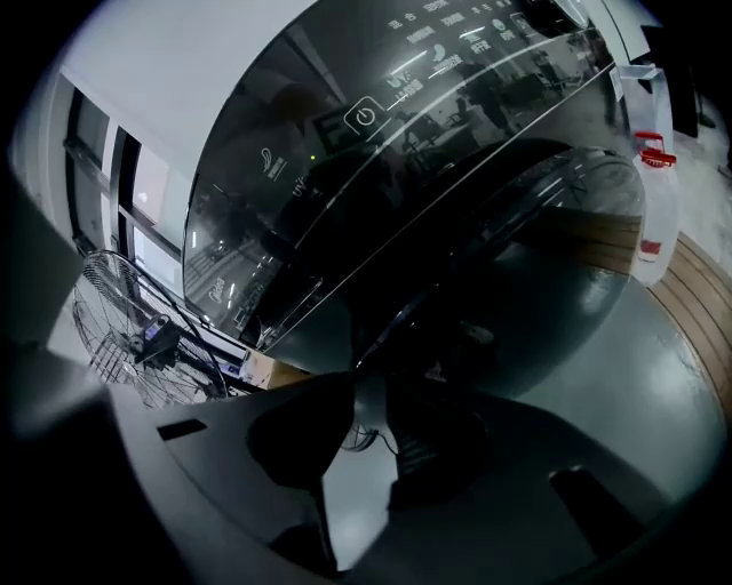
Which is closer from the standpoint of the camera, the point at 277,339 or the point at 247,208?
the point at 247,208

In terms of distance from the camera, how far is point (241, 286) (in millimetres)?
136

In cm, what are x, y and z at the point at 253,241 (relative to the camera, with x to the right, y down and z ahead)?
(-8.2, -3.5, 10.7)

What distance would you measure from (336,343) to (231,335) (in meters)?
0.15

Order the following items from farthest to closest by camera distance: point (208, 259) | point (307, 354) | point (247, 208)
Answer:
point (307, 354)
point (208, 259)
point (247, 208)

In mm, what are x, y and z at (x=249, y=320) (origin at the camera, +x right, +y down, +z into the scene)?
(-136, 33, 174)

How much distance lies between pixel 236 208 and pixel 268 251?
0.04m

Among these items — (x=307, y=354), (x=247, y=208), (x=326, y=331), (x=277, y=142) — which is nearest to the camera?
(x=277, y=142)

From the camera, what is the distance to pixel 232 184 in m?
0.08

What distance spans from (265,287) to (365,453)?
113.4cm

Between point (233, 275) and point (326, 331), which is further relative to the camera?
point (326, 331)

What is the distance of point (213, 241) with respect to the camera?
105 millimetres

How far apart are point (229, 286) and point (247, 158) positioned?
115 mm

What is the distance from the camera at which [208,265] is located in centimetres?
12.0

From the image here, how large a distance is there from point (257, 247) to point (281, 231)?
0.083ft

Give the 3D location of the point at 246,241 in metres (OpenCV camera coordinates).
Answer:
(-0.088, -0.036, 0.107)

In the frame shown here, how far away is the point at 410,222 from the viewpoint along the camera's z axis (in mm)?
100

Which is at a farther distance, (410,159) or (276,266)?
(276,266)

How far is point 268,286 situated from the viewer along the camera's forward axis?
0.448ft

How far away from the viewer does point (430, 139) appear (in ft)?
0.23

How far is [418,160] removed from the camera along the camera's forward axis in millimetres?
77

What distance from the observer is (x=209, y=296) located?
0.484 feet

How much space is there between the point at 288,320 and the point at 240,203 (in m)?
0.12
